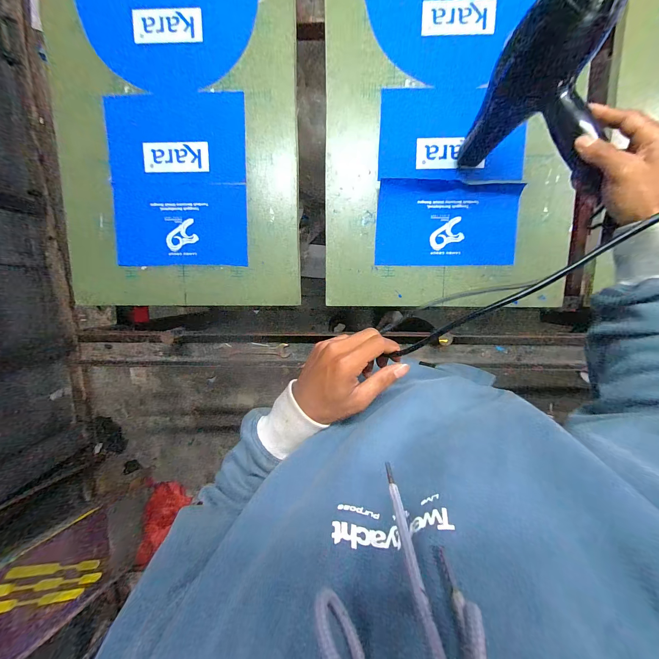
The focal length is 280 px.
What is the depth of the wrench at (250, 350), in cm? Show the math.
Edges: (219, 349), (290, 350)
True span parallel to the image plane ≈ 14.0 cm
Span in the image = sqrt((290 - 219)^2 + (350 - 349)^2) = 71 px
Distance = focal length * true span / span in the image = 280 * 14.0 / 71 = 55.2 cm
